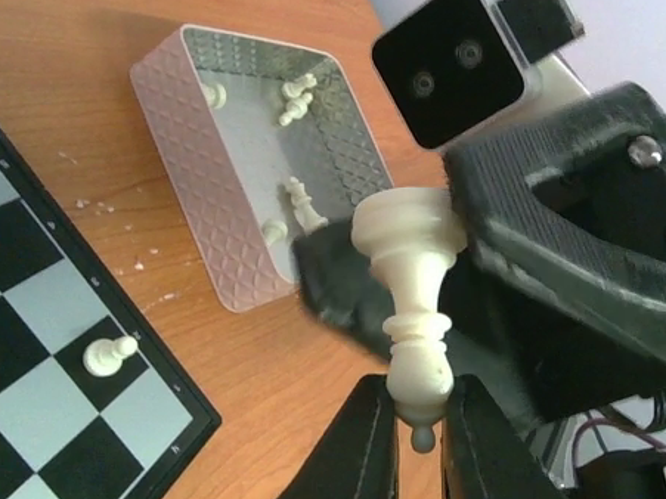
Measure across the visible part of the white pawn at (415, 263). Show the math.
Physical size ≈ 3.3 cm
Edges: (397, 189), (447, 396)
Size in the image = sqrt((447 - 397)^2 + (396 - 189)^2) = 213 px
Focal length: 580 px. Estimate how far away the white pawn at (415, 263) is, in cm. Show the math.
Depth = focal length * physical size / size in the image = 580 * 3.3 / 213 = 9.0 cm
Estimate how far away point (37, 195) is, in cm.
25.9
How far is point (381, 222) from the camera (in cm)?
9.3
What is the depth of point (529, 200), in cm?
9.1
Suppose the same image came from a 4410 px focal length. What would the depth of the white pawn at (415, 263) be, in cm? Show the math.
Depth = focal length * physical size / size in the image = 4410 * 3.3 / 213 = 68.3 cm
